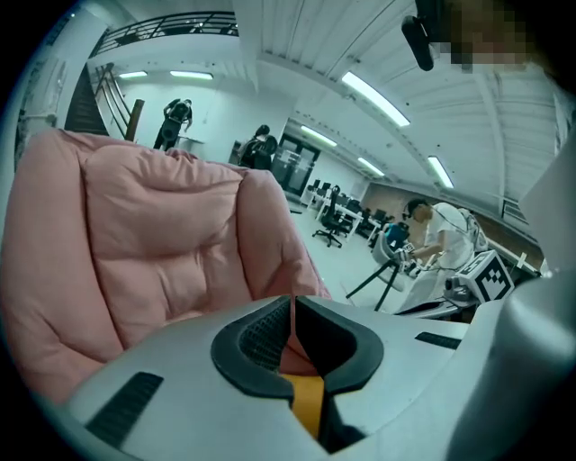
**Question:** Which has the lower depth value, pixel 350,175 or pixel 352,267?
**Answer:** pixel 352,267

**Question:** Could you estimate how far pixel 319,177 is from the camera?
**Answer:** ~4.73 m

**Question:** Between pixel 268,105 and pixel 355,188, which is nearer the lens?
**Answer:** pixel 268,105

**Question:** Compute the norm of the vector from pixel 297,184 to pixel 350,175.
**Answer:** ~2.11 m

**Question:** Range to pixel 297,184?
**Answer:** ~4.82 m

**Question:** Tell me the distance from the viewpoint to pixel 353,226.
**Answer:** ~3.33 m

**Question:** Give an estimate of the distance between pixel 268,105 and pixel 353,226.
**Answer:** ~3.65 m

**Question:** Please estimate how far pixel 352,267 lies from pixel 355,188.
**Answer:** ~3.96 m

